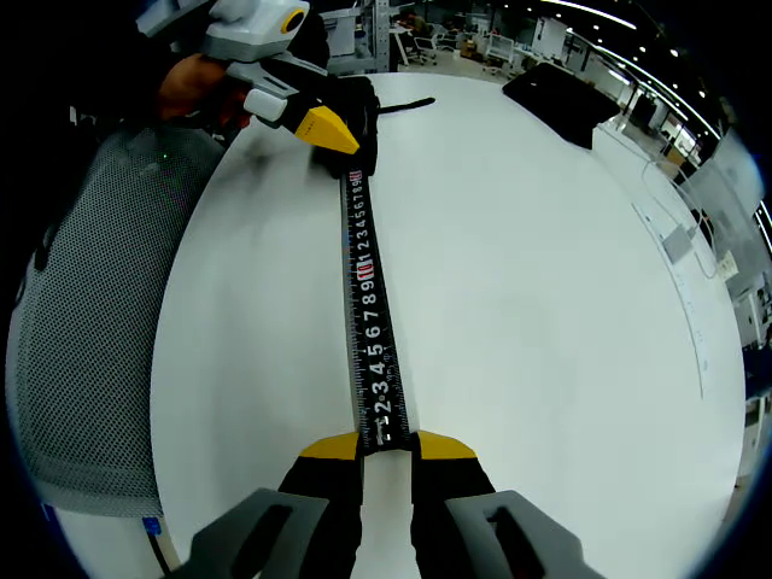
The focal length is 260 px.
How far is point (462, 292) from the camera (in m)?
0.16
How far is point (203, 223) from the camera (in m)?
0.19
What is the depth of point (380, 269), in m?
0.15
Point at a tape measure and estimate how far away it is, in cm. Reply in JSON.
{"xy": [374, 364], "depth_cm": 12.2}
